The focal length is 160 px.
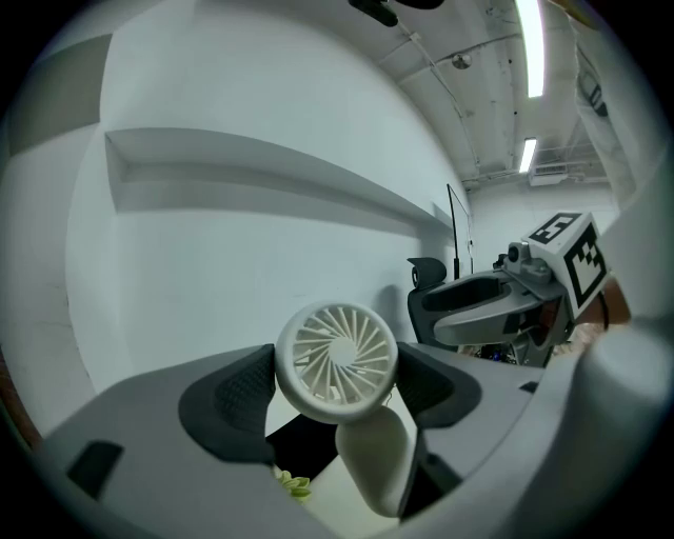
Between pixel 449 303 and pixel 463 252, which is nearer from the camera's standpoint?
pixel 449 303

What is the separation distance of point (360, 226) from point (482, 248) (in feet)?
14.940

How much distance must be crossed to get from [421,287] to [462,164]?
3.556 metres

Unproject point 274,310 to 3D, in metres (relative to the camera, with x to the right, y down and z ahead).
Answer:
(-0.205, 0.141, 0.497)

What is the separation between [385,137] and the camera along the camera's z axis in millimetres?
709

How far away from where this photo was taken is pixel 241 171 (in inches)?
16.69

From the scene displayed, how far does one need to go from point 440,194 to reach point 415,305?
4.365 ft

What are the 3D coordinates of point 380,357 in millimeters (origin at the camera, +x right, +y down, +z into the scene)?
(22, 46, 72)

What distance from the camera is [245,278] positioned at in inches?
17.50

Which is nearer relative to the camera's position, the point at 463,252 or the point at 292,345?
the point at 292,345

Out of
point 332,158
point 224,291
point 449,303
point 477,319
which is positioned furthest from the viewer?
point 332,158

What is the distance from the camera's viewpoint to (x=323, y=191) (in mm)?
629

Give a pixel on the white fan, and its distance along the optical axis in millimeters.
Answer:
(337,362), 67 millimeters

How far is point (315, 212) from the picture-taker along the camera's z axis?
606 mm

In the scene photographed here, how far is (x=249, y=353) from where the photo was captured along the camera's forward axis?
0.063 meters

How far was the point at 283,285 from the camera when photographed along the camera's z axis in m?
0.521

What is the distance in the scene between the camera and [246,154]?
36.1cm

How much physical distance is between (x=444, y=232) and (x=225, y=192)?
7.119ft
